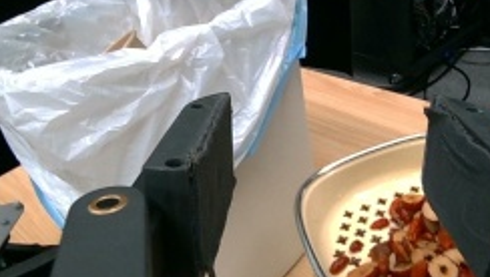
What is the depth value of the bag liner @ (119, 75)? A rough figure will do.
It's 22cm away.

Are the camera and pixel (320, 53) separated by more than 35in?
yes

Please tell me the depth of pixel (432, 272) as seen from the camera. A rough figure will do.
21cm, roughly.

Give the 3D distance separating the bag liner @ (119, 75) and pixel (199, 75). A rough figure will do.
The distance is about 4cm.

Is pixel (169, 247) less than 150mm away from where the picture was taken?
yes

